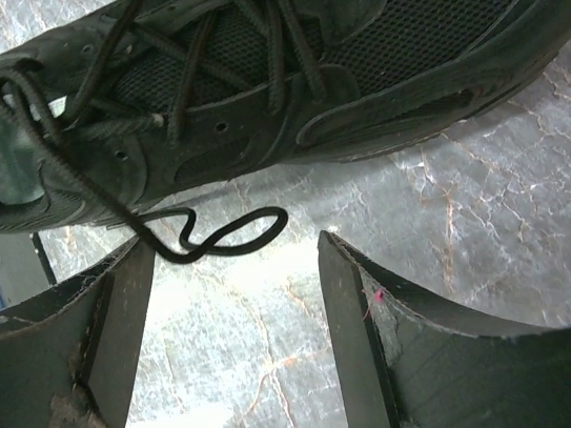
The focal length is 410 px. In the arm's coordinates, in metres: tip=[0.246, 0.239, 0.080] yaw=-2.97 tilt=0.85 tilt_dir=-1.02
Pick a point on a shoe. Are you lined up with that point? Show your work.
Shoe: pixel (248, 58)
Where the gripper would land if it went straight down: (289, 215)
Gap right in the image ≈ 0.012 m, after correcting for the viewing angle (in raw pixels, the point is left of the landing spot)
Gap up in the image ≈ 0.062 m
Image right, in the arm's axes = (cos(yaw), sin(yaw)) = (cos(-2.97), sin(-2.97)) = (-0.985, -0.171)
Image up, in the arm's axes = (-sin(yaw), cos(yaw)) = (0.171, -0.985)
Move = gap right * image right + gap up * image up = 0.012 * (-0.985, -0.171) + 0.062 * (0.171, -0.985) = (-0.001, -0.063) m
Target = tip + move = (0.246, 0.239) + (-0.001, -0.063) = (0.245, 0.176) m
Length of the move = sqrt((-0.001)^2 + (-0.063)^2) = 0.063 m
Lined up (within 0.02 m)? 0.063 >= 0.02, so no
